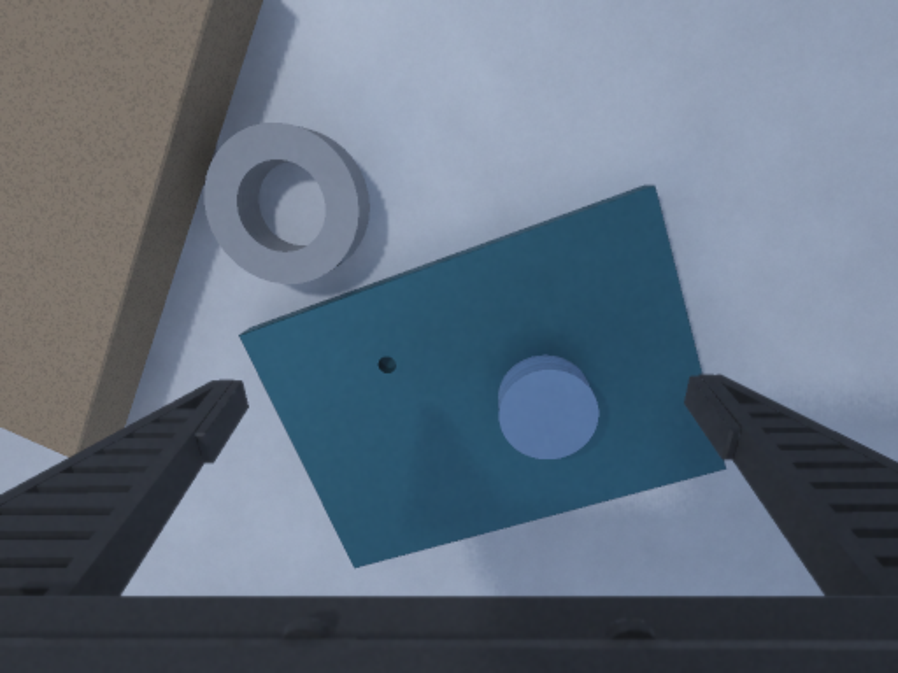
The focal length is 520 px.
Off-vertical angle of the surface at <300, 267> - 90 deg
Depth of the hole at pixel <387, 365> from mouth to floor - 6 mm
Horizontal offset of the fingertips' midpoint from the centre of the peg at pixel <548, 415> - 49 mm
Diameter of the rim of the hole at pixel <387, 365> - 7 mm
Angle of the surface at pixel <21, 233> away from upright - 90 deg
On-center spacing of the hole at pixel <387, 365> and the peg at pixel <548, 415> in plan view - 64 mm
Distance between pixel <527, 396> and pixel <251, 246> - 114 mm
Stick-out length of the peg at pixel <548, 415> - 16 mm
